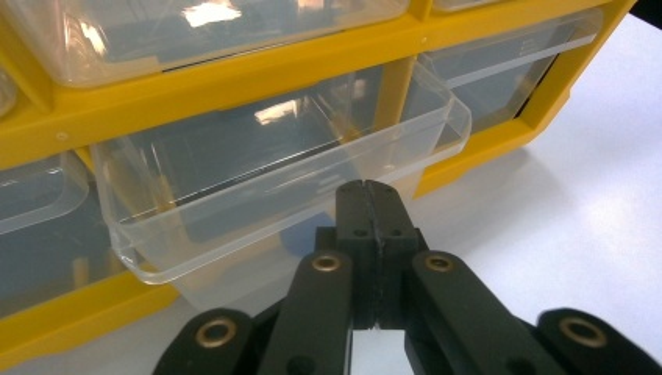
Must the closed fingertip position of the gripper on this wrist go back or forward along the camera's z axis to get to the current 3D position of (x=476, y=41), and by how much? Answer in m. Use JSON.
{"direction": "forward", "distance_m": 0.031}

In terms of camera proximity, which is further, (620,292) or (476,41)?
(620,292)

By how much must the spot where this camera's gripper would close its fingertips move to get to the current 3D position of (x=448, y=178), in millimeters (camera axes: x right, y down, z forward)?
(68, -13, 111)

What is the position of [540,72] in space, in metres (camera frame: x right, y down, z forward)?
(0.129, -0.071, 0.207)

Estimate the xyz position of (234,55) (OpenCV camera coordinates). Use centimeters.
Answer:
(-3.0, -4.1, 10.6)

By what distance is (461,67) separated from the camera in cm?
14.5

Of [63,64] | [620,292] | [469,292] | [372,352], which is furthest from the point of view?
[620,292]

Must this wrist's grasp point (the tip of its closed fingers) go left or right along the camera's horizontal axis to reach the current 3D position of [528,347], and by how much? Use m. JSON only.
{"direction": "right", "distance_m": 0.020}

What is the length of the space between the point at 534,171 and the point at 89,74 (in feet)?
0.865

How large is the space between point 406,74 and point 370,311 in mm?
97

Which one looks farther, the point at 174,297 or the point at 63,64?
the point at 174,297

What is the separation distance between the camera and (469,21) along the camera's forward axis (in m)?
0.131

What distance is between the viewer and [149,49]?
94mm

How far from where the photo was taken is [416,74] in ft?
0.457

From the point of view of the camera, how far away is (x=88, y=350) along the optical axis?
0.161m

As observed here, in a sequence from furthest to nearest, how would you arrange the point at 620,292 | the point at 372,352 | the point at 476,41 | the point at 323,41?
1. the point at 620,292
2. the point at 372,352
3. the point at 476,41
4. the point at 323,41

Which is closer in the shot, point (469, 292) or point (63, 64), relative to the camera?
point (469, 292)

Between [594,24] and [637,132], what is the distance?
16.1 cm

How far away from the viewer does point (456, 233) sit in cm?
21.1

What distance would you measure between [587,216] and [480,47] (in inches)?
6.12

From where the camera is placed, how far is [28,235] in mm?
126

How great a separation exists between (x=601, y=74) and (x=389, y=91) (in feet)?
0.960

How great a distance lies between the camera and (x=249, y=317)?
61 mm

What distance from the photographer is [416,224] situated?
0.698 ft

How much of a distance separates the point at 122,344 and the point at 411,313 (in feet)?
0.512

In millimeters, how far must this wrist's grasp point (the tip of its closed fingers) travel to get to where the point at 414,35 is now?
68

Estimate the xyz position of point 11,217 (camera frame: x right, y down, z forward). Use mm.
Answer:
(-88, 8, 93)
